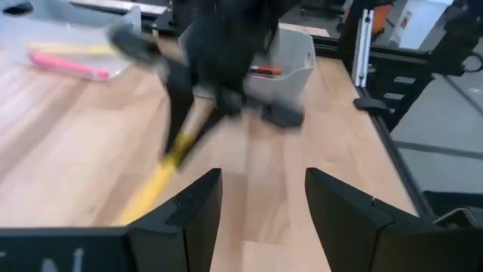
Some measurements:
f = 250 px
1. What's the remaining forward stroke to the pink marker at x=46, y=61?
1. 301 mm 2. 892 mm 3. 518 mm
1
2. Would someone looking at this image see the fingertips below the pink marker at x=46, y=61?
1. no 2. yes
2
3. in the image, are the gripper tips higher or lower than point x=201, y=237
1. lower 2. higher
2
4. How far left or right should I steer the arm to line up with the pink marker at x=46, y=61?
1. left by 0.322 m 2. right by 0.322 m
1
